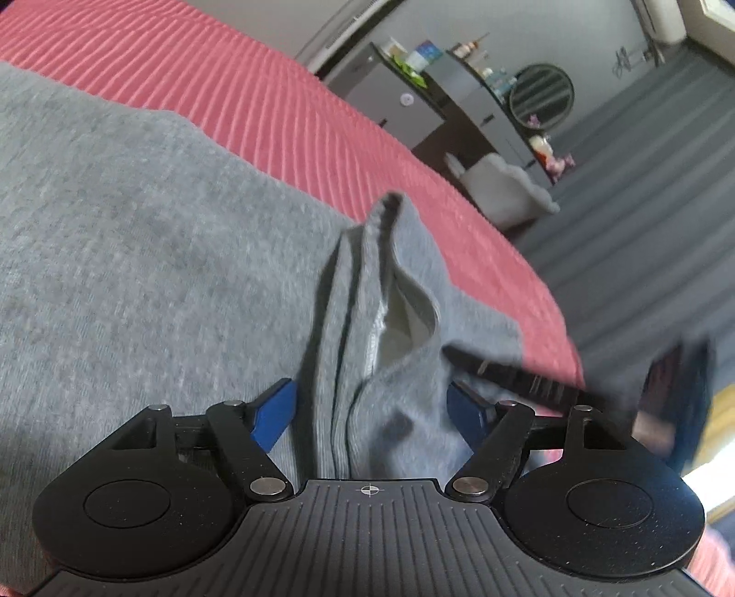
| distance from camera to the spot at <427, 89> | 1267mm |
| the spot at <237, 479>-to-spot at <428, 205> depth gap | 383mm |
| dist the spot at <253, 395> to the spot at <427, 89> | 1531mm |
